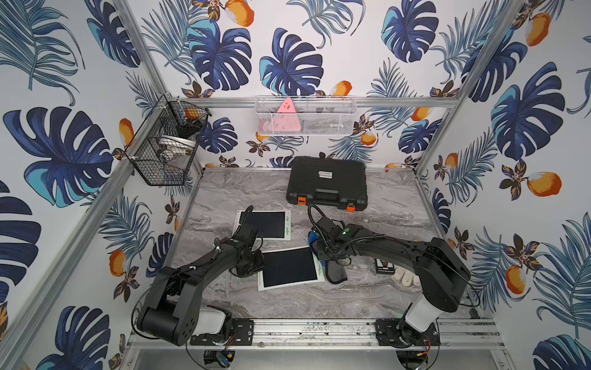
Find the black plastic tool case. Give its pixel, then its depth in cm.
(320, 181), 110.9 cm
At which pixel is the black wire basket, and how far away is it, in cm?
(163, 152), 84.7 cm
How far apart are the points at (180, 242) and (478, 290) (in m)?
1.20
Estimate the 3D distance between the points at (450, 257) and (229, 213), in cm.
87.0
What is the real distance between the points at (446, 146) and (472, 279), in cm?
59.4
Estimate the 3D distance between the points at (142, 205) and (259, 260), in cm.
46.7
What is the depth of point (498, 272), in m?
0.76
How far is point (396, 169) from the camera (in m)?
1.28
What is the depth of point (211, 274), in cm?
52.5
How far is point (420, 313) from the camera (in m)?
0.58
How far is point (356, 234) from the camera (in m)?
0.62
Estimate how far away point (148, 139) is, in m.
0.79
